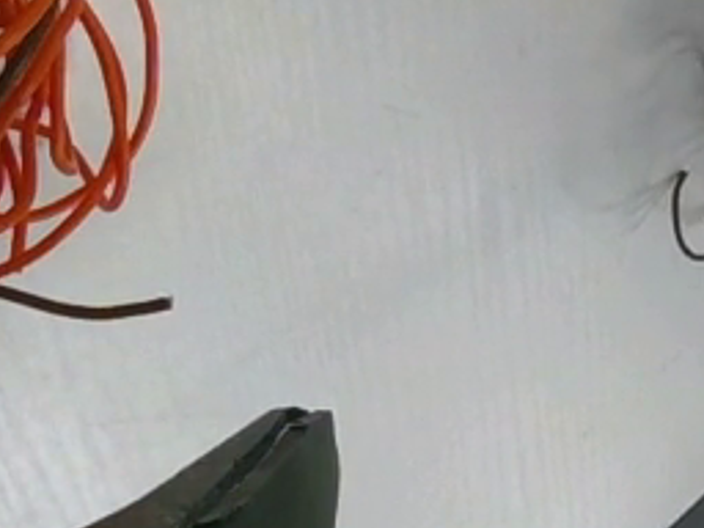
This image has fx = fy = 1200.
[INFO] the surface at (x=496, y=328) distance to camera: 30 cm
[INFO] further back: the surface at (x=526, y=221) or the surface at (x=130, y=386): the surface at (x=526, y=221)
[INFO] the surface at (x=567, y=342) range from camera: 32 cm
